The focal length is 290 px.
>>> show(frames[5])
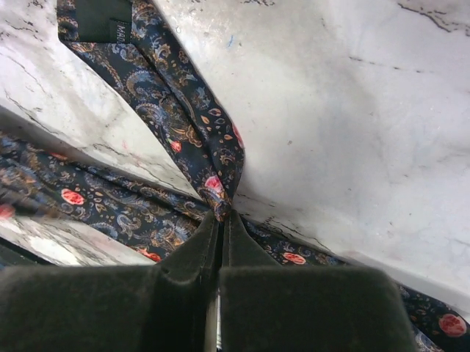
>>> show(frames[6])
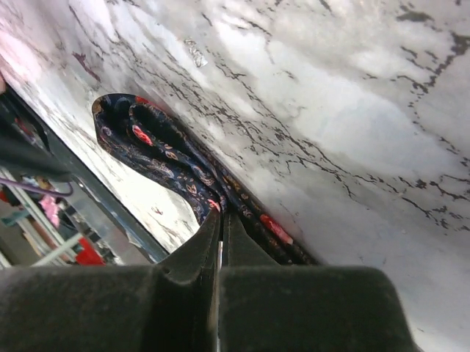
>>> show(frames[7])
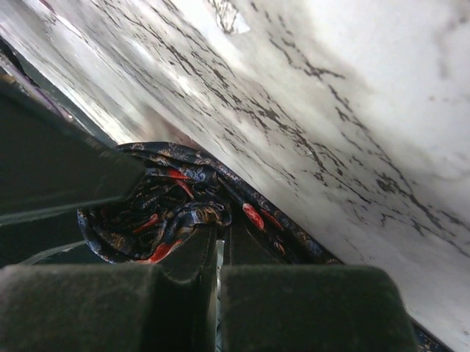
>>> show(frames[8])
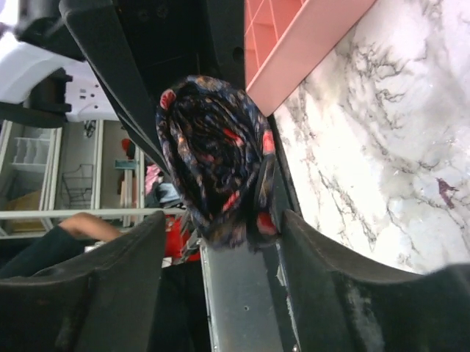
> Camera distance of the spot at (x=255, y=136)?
roughly 14.7 centimetres
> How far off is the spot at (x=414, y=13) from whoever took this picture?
roughly 27.3 centimetres
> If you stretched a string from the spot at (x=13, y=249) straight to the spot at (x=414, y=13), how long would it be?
roughly 261.9 centimetres
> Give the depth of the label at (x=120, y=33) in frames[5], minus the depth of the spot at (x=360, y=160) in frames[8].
-22.7 centimetres
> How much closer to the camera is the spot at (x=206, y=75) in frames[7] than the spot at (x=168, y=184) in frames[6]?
8.1 centimetres
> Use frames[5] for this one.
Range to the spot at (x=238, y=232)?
roughly 10.8 centimetres
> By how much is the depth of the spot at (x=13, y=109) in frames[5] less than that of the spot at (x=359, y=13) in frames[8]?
17.1 centimetres
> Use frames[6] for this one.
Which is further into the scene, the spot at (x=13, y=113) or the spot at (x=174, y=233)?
the spot at (x=13, y=113)
